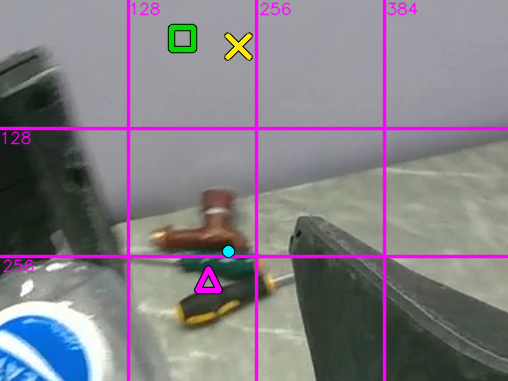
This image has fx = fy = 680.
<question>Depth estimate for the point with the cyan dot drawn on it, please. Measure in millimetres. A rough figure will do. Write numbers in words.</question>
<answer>seven hundred forty-six millimetres</answer>
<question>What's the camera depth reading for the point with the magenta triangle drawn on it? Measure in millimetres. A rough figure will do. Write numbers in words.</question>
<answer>seven hundred forty millimetres</answer>
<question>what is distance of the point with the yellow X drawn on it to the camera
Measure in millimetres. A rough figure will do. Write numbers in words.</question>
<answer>six hundred ninety-eight millimetres</answer>
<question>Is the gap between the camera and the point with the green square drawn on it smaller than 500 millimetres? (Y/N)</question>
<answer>N</answer>
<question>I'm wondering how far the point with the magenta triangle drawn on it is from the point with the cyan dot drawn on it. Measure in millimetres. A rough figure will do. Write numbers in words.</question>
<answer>thirty-seven millimetres</answer>
